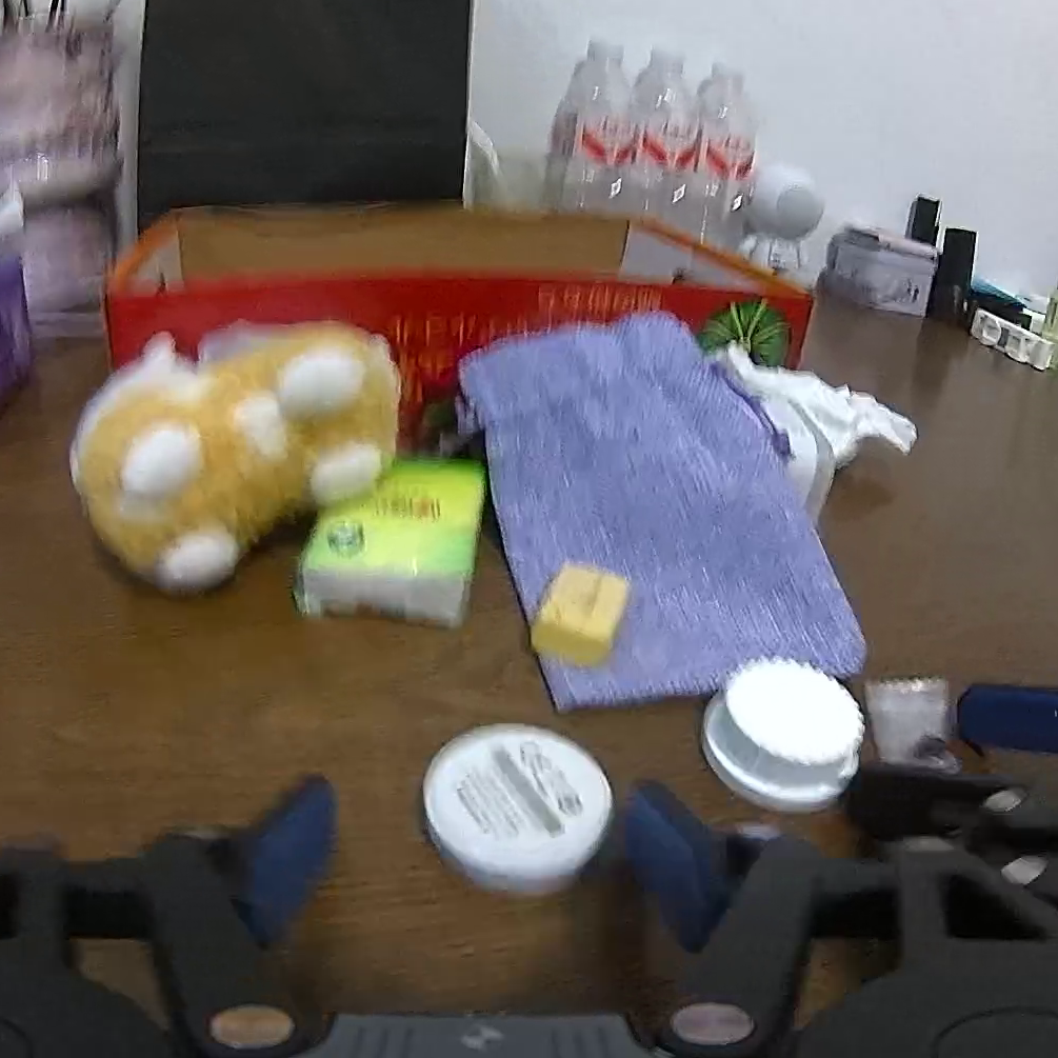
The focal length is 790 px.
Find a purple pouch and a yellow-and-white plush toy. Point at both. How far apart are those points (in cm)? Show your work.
Purple pouch: pixel (634, 465), depth ≈ 24.9 cm
Yellow-and-white plush toy: pixel (188, 460), depth ≈ 20.6 cm
Offset across the image ≈ 13.1 cm
Depth offset = 24.9 − 20.6 = 4.3 cm
Total distance = √(offset across the image² + depth offset²) = √(13.1² + 4.3²) = 13.8 cm
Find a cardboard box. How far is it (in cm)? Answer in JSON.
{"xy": [440, 280], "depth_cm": 30.4}
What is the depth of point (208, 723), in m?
0.191
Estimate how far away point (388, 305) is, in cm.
30.5
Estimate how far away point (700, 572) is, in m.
0.239
